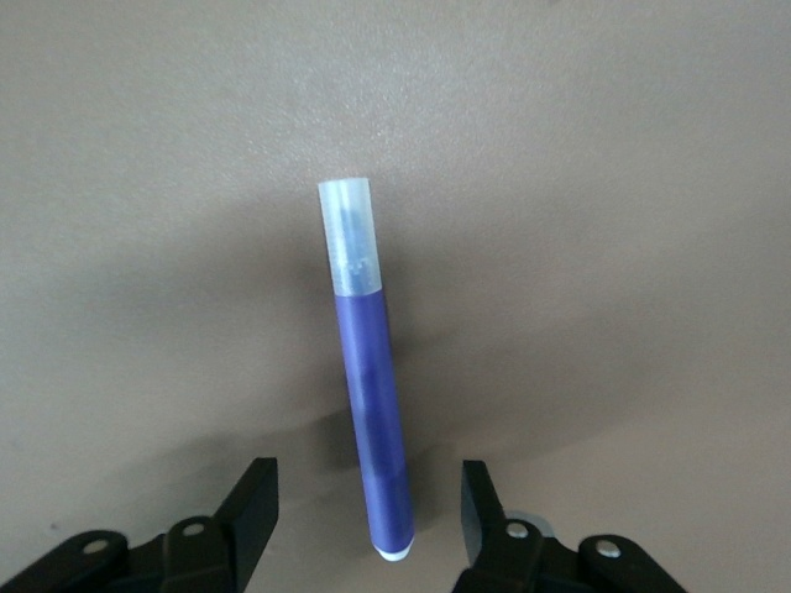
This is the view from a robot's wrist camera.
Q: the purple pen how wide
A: 0.6 inches
